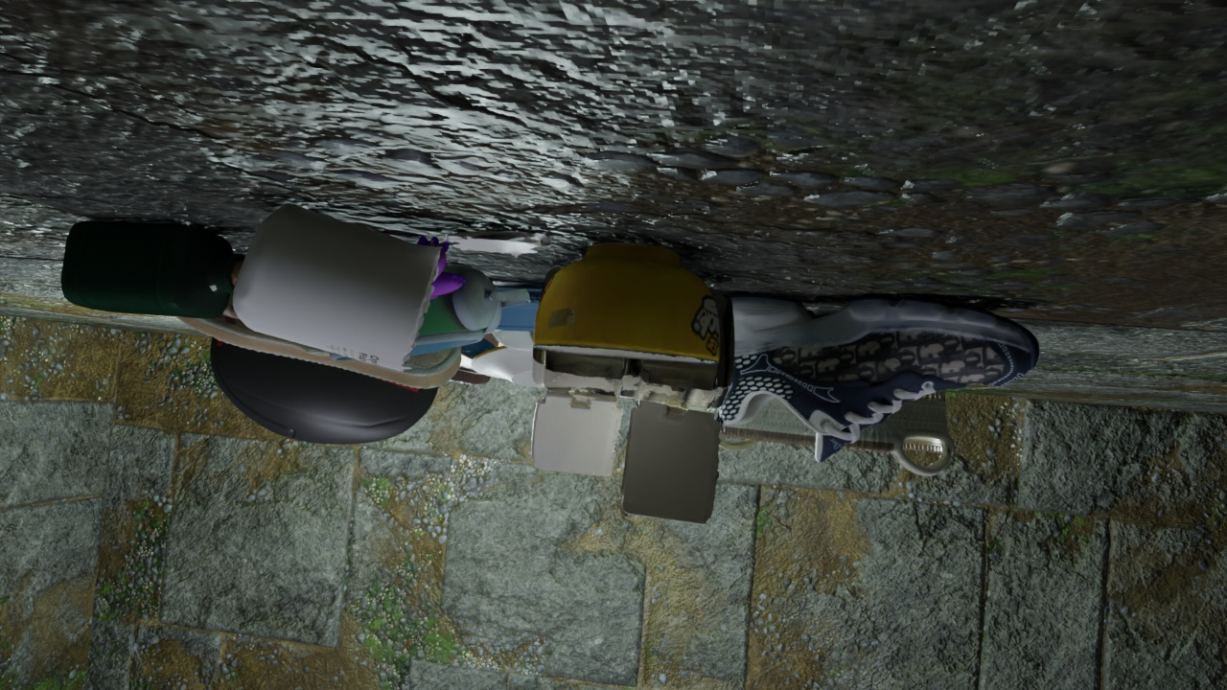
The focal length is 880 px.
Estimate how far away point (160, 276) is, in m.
0.581
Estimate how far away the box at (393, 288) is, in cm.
51.3
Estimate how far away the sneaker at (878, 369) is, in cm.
70.9
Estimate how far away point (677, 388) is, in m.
0.596
